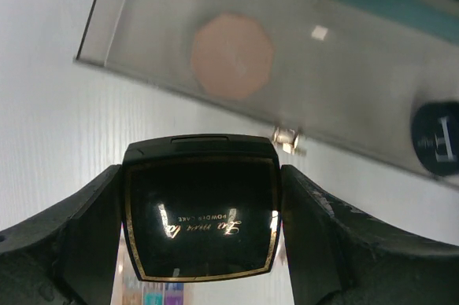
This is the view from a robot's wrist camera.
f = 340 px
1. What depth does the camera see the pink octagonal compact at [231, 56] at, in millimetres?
265 mm.
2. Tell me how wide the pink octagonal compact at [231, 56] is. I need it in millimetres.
65 mm.
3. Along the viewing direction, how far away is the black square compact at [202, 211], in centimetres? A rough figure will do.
12 cm.
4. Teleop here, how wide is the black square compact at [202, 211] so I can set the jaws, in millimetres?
58 mm.
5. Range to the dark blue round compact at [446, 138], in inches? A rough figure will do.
10 in.
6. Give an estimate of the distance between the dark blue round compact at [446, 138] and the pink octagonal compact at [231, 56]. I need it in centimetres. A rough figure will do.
18 cm.
